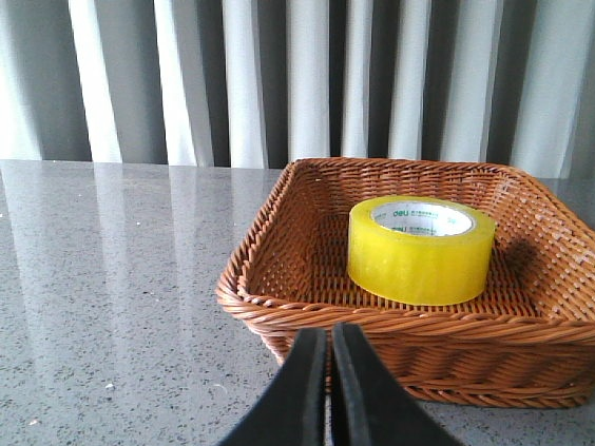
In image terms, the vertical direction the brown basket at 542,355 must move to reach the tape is up.
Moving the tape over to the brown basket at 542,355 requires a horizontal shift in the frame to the right.
